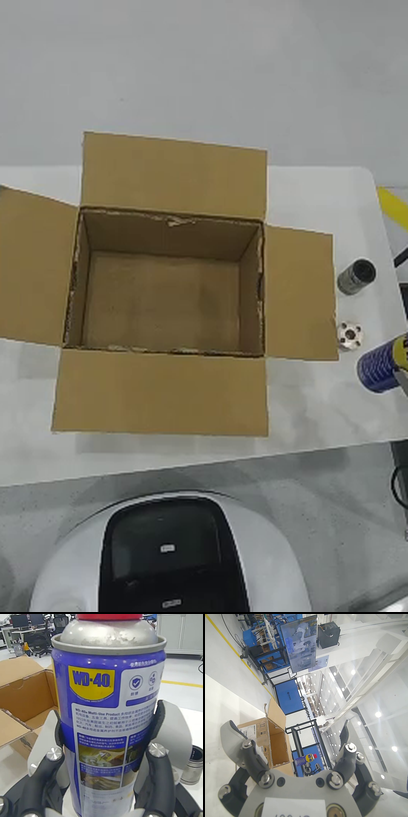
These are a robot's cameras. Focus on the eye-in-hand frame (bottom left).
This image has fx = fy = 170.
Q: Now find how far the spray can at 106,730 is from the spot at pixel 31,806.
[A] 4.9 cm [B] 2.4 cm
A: [A]
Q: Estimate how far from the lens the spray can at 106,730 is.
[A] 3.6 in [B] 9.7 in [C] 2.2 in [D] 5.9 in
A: [A]
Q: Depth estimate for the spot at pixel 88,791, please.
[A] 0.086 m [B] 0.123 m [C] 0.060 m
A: [B]
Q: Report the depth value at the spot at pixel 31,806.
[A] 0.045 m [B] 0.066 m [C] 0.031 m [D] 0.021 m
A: [B]
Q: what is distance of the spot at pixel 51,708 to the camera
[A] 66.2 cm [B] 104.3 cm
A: [A]
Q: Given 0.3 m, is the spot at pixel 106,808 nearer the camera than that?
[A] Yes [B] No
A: [A]
